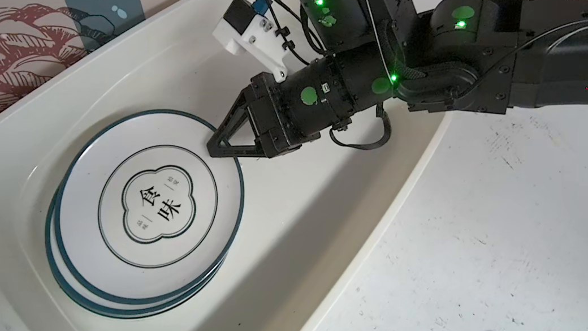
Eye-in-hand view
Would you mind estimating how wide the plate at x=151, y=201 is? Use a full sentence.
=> The plate at x=151, y=201 has a width of 18.1 cm.
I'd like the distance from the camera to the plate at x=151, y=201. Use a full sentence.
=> The plate at x=151, y=201 lies at roughly 39.9 cm from the camera.
